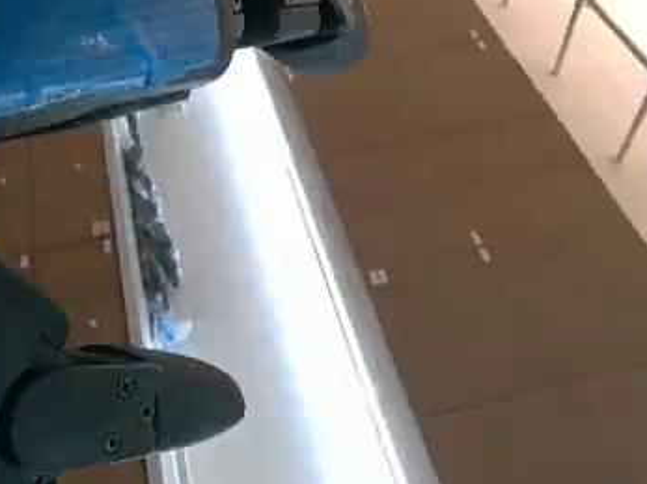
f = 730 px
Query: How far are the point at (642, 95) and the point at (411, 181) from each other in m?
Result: 1.35m
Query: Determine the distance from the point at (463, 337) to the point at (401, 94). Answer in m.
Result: 0.87m
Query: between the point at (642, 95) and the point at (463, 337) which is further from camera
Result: The point at (642, 95)
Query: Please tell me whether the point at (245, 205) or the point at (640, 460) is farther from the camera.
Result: The point at (245, 205)
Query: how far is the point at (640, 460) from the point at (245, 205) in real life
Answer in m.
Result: 1.32m
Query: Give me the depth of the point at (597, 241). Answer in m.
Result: 1.89m
